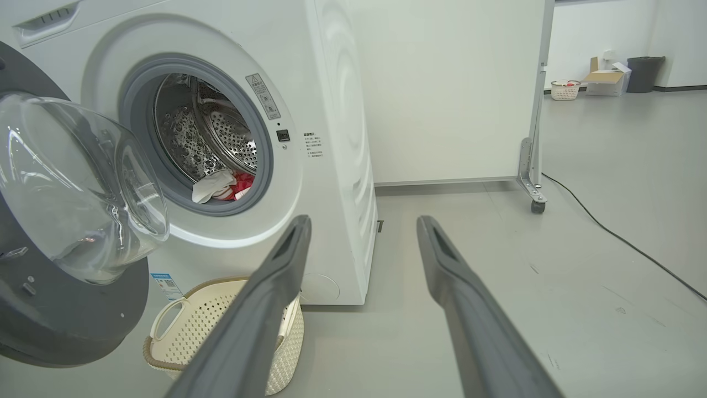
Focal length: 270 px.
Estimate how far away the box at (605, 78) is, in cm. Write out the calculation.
True size ≈ 30.1 cm
Endpoints: (588, 75), (627, 84)
Size in pixels = √((627 − 588)² + (84 − 75)²) = 40 px
Distance = focal length × true size ÷ size in pixels = 270 × 30.1 ÷ 40 = 203.2 cm
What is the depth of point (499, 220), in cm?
92.8
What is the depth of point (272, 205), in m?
0.546
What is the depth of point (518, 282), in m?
0.678
